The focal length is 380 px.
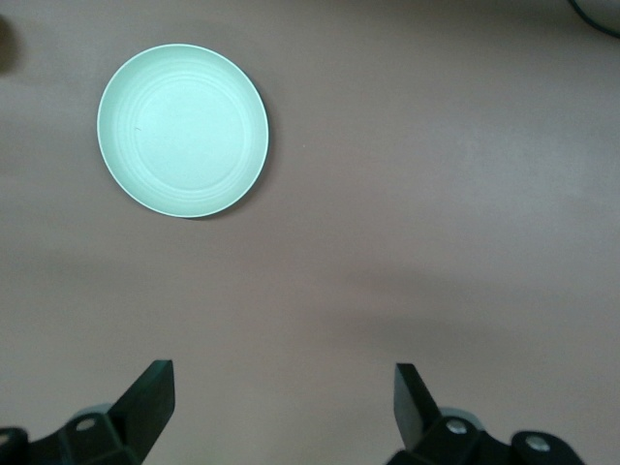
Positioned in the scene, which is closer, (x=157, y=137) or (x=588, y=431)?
(x=157, y=137)

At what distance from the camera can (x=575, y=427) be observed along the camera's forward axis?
2.064ft

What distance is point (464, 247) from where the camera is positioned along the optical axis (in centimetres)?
57.4

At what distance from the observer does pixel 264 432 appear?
60.7 centimetres

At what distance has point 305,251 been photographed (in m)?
0.563

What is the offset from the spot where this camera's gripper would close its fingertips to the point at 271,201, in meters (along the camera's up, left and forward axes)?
(0.107, 0.049, 0.385)

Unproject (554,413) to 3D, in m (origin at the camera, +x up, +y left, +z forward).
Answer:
(-0.301, -0.406, 0.623)

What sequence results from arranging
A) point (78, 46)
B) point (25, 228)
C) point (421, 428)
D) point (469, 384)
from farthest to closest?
point (469, 384) → point (25, 228) → point (78, 46) → point (421, 428)

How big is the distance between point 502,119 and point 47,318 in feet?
2.424

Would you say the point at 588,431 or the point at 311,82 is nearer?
the point at 311,82

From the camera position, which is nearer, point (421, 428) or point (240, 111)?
point (421, 428)

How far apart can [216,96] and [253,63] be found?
0.225ft

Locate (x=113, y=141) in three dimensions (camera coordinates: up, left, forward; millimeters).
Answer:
(127, 274, 513)

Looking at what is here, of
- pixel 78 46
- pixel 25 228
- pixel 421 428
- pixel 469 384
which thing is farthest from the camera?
pixel 469 384

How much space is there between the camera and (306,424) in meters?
0.609

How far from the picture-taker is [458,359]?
601 millimetres

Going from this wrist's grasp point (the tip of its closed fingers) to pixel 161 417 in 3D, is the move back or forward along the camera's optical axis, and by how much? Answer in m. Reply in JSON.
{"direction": "back", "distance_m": 0.026}

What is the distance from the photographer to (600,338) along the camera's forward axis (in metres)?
0.606

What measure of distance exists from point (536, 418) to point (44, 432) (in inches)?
31.53

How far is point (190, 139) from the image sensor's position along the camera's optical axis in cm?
52.6

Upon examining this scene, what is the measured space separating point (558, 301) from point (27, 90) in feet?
2.769

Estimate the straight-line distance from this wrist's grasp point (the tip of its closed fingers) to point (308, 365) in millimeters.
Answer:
453

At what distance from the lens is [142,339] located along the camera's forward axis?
57.3cm

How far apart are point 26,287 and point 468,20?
0.747 metres

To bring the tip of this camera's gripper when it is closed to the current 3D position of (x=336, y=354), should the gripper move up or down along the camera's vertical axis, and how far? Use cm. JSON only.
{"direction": "down", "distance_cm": 13.0}

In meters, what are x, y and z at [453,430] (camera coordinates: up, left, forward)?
(-0.054, -0.039, 0.101)

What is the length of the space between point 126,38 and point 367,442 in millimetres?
711
